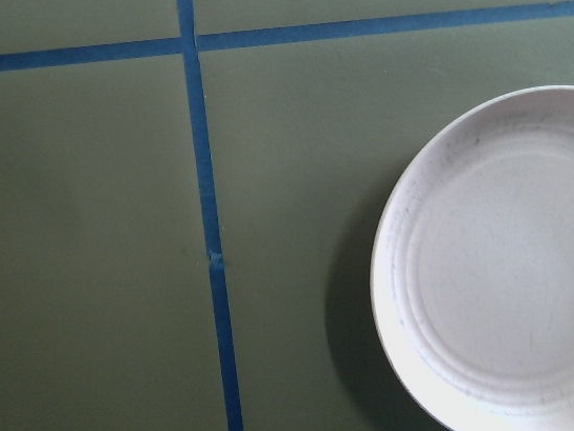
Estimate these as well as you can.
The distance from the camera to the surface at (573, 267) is 338 mm.
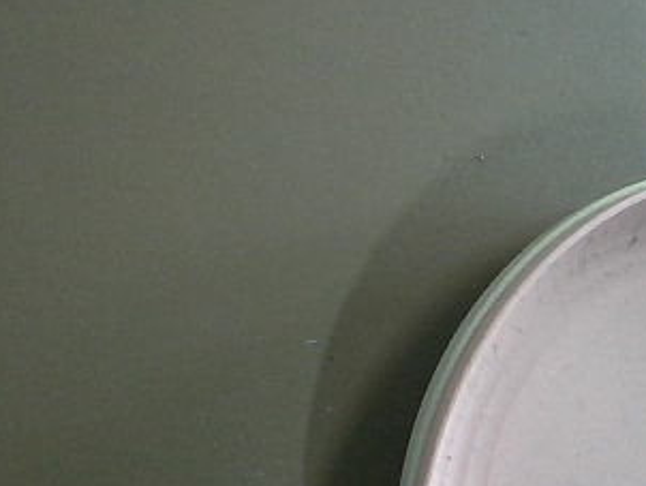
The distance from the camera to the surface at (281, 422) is 308 mm.
